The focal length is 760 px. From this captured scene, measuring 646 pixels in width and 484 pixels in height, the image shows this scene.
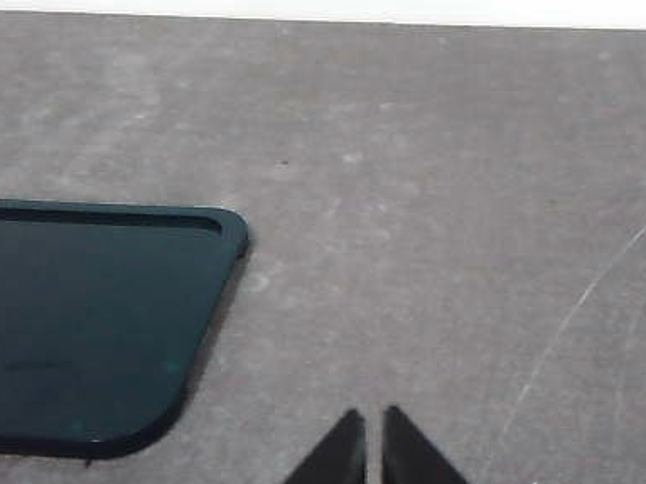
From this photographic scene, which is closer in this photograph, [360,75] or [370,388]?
[370,388]

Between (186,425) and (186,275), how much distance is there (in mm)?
94

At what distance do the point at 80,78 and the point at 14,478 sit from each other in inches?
15.52

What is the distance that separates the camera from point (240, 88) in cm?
57.5

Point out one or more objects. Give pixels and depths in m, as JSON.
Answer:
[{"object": "black tray", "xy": [4, 322], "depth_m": 0.338}]

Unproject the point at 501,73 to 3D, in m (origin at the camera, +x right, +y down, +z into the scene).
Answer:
(0.141, -0.134, 0.596)

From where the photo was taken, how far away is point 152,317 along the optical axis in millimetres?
337

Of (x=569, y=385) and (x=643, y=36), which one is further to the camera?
(x=643, y=36)

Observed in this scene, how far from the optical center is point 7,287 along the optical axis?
361 mm

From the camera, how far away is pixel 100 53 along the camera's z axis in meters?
0.65

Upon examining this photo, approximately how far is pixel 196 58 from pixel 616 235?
1.248 feet

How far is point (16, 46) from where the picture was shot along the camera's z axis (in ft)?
2.17

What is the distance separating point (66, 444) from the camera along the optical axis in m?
0.28

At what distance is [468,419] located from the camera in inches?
11.25

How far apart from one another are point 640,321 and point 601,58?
355 millimetres

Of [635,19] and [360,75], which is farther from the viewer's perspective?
[635,19]

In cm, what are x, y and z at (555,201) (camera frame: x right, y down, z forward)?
(13.2, -2.3, 42.4)

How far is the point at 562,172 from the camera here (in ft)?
1.48
